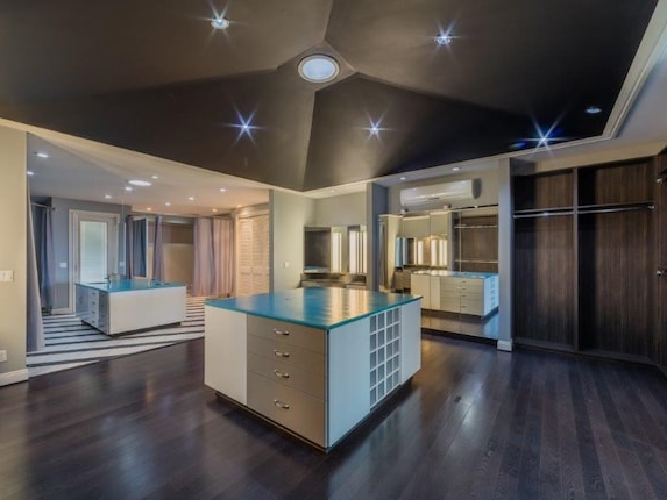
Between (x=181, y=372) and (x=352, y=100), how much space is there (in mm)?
3498

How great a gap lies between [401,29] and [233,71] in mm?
1459

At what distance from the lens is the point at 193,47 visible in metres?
2.30

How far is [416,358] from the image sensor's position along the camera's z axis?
122 inches

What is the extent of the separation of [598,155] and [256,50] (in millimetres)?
4043

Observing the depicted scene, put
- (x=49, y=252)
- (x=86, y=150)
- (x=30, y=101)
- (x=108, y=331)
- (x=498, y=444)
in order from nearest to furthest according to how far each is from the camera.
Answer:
1. (x=498, y=444)
2. (x=30, y=101)
3. (x=86, y=150)
4. (x=108, y=331)
5. (x=49, y=252)

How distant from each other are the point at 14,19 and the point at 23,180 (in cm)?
168

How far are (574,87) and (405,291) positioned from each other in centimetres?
347

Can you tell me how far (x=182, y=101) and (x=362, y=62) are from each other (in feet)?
5.78

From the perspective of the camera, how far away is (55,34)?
2.00m

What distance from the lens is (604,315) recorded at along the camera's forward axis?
3.84 m

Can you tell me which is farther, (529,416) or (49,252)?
(49,252)

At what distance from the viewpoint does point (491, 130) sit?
341 cm

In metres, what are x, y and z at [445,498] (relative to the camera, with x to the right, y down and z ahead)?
(0.58, 1.31, 1.62)

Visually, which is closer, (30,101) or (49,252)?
(30,101)

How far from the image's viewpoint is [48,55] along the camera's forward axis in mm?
2140

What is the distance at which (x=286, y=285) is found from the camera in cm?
611

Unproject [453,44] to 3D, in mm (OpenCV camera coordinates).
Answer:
(888, -1530, 2292)

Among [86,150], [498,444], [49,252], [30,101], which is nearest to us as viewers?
[498,444]

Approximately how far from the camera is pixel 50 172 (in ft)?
14.2

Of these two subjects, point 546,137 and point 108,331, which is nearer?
point 546,137

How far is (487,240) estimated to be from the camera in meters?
4.57

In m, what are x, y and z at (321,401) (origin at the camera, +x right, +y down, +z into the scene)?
(-0.08, 0.97, 1.93)
